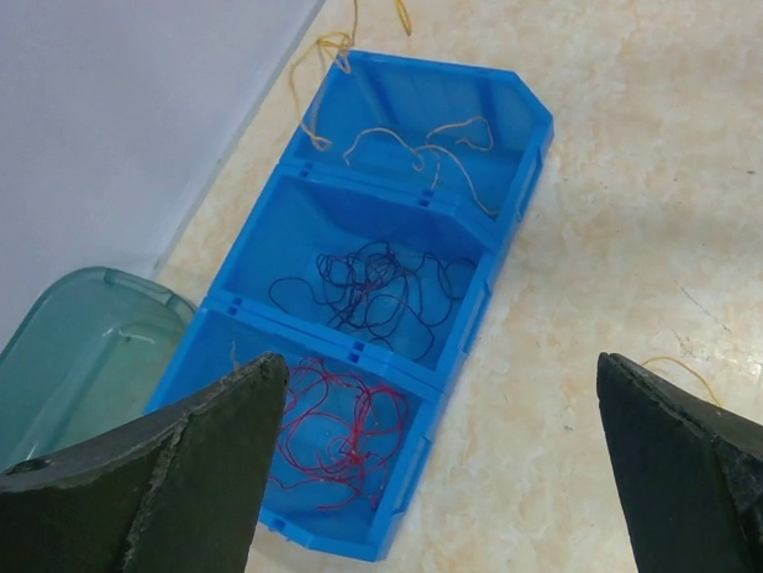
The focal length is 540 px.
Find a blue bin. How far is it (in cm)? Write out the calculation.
Pixel: (406, 95)
Opposite edges: (323, 86), (539, 175)
Span in the image = sqrt((539 - 323)**2 + (175 - 86)**2) = 234 px
True span ~ 24.9 cm
Distance = focal length * true span / span in the image = 540 * 24.9 / 234 = 57.5 cm
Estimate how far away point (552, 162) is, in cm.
59.5
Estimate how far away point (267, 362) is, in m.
0.13
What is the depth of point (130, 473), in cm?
7.5
